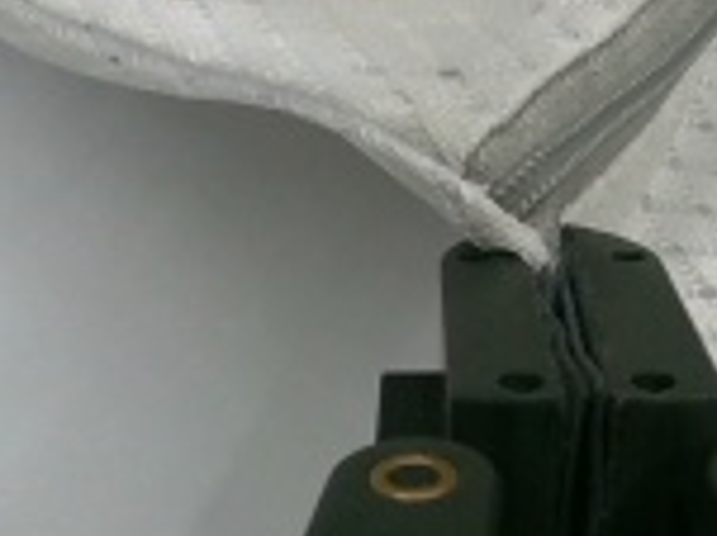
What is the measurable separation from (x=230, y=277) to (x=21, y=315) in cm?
3.3

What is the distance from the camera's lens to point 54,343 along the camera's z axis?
0.17m

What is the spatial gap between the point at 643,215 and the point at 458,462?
0.09 m

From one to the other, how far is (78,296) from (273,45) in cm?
6.0

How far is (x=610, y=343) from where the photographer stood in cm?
9.2

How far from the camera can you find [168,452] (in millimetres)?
159

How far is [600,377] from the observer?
8.6cm

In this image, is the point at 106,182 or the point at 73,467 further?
the point at 106,182

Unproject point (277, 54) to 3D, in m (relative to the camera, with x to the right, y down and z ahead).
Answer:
(-0.010, -0.027, 0.135)

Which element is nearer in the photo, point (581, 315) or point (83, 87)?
point (581, 315)

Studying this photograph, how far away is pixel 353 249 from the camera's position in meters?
0.18

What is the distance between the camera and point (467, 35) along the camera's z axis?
14.4 cm

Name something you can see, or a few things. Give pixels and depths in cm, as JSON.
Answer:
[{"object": "zipper", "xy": [657, 11], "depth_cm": 14.6}]

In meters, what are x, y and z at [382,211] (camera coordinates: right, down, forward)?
(0.005, -0.010, 0.189)

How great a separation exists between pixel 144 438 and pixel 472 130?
0.07m

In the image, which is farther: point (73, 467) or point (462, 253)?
point (73, 467)

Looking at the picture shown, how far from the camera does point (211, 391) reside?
165 millimetres

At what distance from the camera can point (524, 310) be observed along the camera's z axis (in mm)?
102
